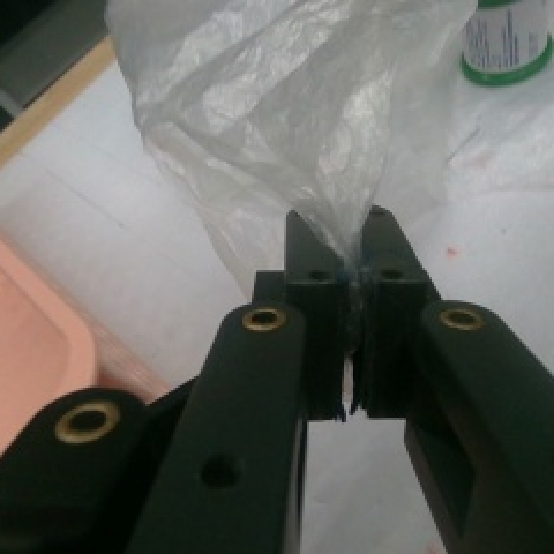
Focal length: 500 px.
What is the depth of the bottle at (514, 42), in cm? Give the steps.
True size ≈ 3.7 cm
Edges: (465, 42), (552, 42)
Size in pixels = 552 - 465 = 87 px
Distance from the camera = focal length × true size / size in pixels = 500 × 3.7 / 87 = 21.3 cm
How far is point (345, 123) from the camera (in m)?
0.13
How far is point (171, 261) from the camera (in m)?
0.23
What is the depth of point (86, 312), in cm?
23.7
